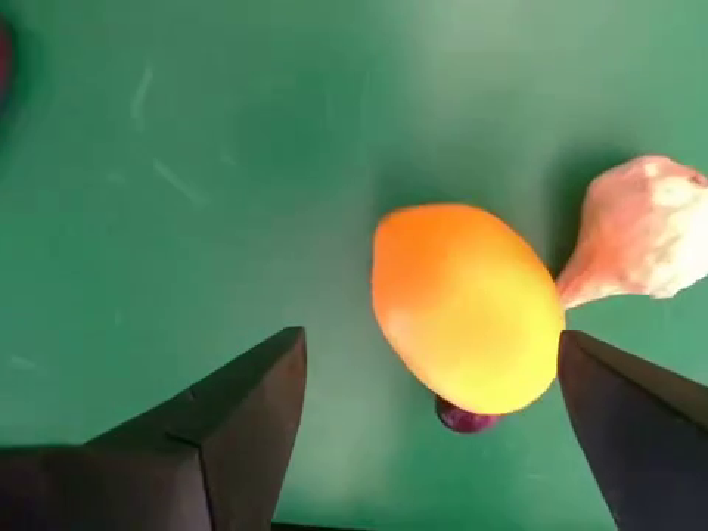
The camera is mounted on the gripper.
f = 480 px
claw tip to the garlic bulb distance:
7.8 cm
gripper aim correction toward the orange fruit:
0.8 cm right, 0.6 cm up
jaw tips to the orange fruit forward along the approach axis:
1.3 cm
